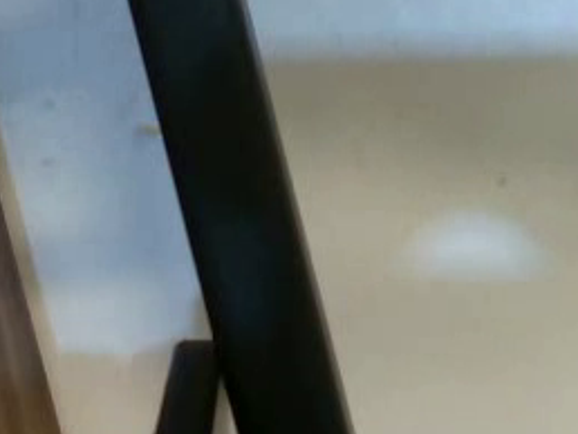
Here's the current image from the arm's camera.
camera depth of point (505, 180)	24.5 cm
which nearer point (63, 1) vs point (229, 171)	Point (229, 171)
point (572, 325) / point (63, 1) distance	11.1 cm
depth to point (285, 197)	17.1 cm
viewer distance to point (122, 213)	25.3 cm
